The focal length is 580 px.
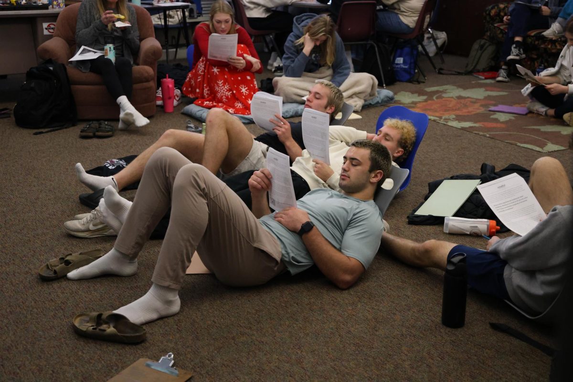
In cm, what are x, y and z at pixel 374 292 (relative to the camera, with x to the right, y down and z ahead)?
(35, 40, 229)

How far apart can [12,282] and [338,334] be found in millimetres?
1282

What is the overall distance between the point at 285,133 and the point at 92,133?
191 cm

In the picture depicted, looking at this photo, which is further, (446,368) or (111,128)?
(111,128)

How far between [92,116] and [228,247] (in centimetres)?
312

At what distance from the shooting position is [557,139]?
442cm

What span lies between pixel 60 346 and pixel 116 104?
3125 millimetres

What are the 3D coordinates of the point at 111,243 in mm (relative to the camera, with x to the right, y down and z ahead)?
(-788, 236, 2625)

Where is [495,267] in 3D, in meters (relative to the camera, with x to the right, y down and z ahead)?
(0.77, 0.28, 2.14)

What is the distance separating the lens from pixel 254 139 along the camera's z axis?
10.4 feet

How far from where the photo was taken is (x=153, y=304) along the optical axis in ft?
6.57

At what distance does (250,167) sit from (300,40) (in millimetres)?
2204

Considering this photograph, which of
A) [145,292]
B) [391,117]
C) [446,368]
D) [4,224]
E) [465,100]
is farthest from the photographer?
[465,100]

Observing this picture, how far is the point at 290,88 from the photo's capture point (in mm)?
5023

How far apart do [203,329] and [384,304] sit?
692mm

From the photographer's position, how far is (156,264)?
195 centimetres

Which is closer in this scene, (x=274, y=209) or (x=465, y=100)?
(x=274, y=209)

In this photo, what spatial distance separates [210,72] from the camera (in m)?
5.07

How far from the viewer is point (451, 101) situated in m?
5.62

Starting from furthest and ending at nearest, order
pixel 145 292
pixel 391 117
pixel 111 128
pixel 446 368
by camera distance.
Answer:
pixel 111 128 > pixel 391 117 > pixel 145 292 > pixel 446 368

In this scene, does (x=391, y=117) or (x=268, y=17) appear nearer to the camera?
(x=391, y=117)

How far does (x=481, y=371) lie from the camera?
1842 mm

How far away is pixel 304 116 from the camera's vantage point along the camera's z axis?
2828 millimetres
